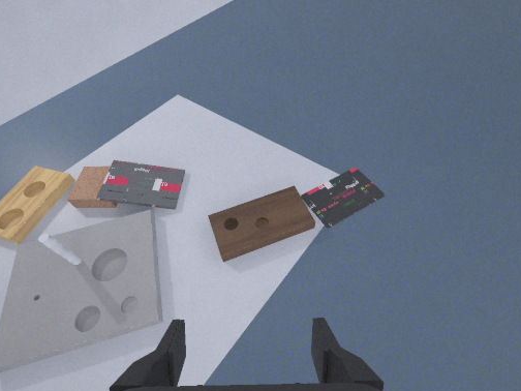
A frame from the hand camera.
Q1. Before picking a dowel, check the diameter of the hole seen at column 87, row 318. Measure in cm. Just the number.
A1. 2.3

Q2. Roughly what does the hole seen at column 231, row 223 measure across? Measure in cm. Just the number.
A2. 1.6

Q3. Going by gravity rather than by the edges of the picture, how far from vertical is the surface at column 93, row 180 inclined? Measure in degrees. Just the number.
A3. 90

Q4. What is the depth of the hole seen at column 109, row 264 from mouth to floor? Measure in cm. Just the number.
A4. 0.7

